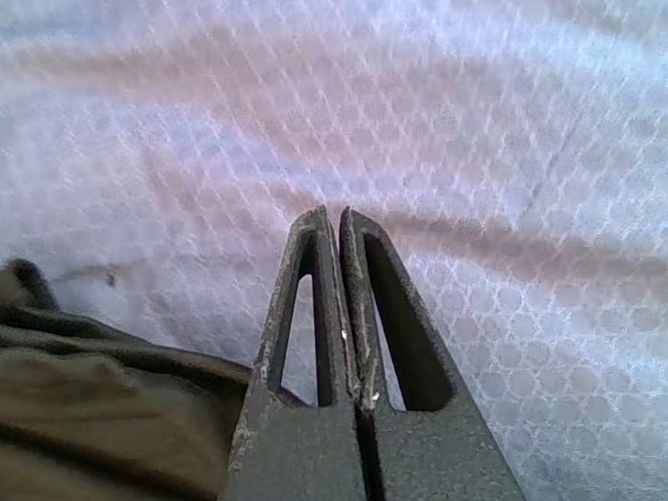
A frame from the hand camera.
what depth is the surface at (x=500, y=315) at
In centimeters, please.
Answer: ~15.6 centimetres.
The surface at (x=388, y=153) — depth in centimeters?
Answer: ~16.3 centimetres.
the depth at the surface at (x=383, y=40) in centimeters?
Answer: ~16.7 centimetres.
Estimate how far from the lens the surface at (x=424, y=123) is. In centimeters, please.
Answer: ~16.3 centimetres.
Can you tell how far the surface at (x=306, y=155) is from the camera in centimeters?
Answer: ~16.5 centimetres.
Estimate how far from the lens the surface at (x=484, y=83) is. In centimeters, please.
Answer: ~16.2 centimetres.
